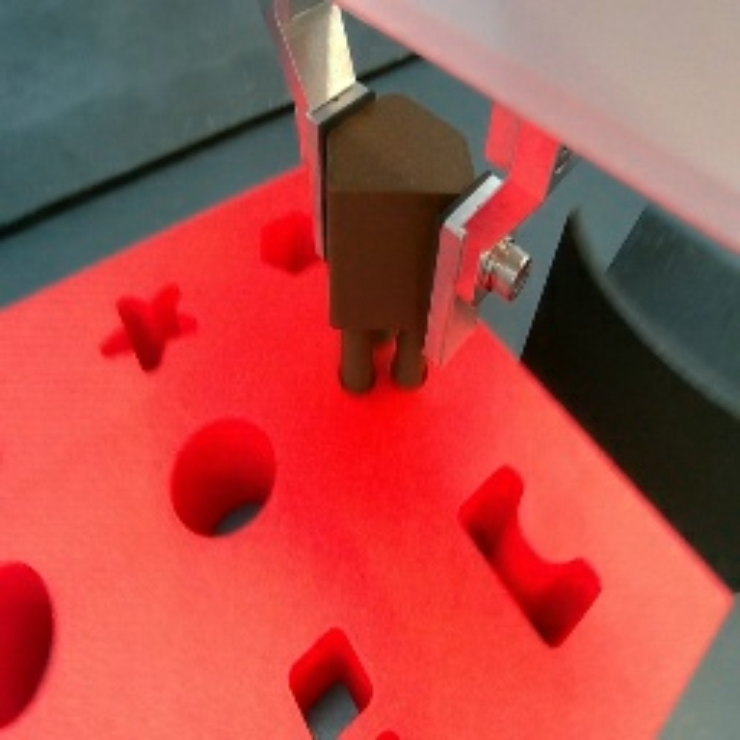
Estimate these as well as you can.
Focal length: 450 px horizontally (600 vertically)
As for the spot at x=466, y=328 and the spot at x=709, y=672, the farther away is the spot at x=709, y=672.
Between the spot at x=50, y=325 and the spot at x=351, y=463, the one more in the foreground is the spot at x=351, y=463.
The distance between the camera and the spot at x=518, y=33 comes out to 2.6 in.
